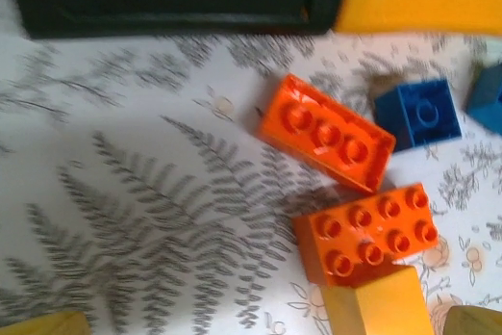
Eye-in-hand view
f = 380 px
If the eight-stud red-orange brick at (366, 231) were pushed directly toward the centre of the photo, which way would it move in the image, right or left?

left

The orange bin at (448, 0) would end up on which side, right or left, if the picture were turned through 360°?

right

